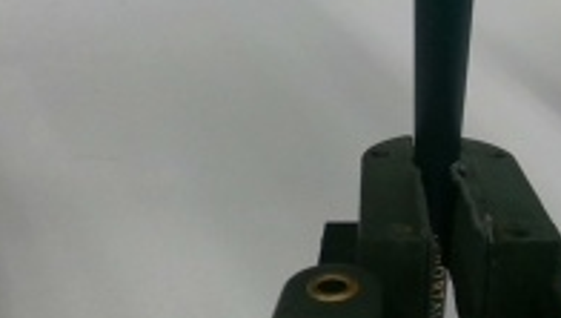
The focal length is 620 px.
Q: Work out how far the spot at <548, 12> is from the camera's viewpoint. Round it. Reply in plain English.
A: In this image, the depth of the spot at <548, 12> is roughly 10 in.
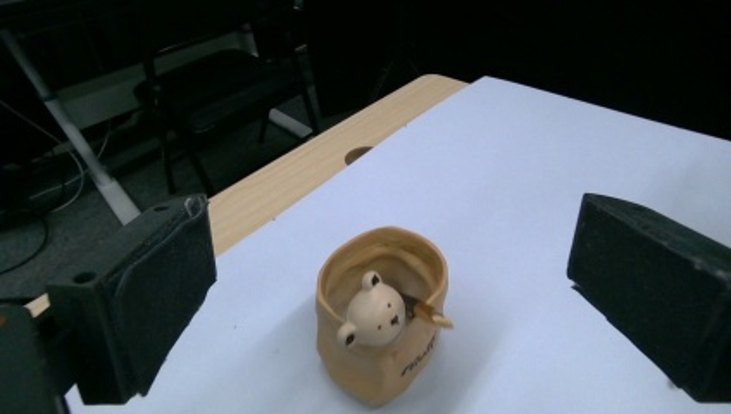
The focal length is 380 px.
Q: Work out how far the spot at <295, 313> is from the camera's viewpoint. Round it. Reply in plain English.
A: In this image, the depth of the spot at <295, 313> is roughly 11 in.
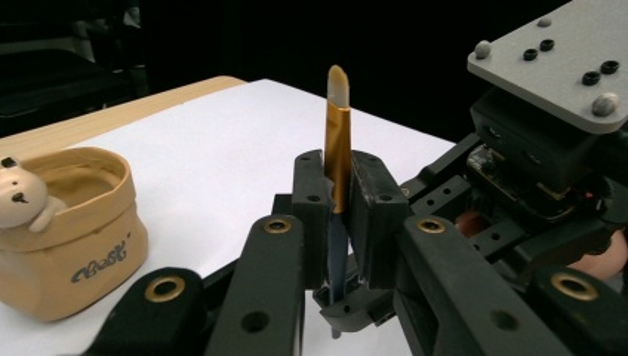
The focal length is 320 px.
Q: Work out how far the holder at <67, 238> is from the camera's viewpoint. Round it. Reply in plain English.
A: In this image, the depth of the holder at <67, 238> is roughly 7 in.
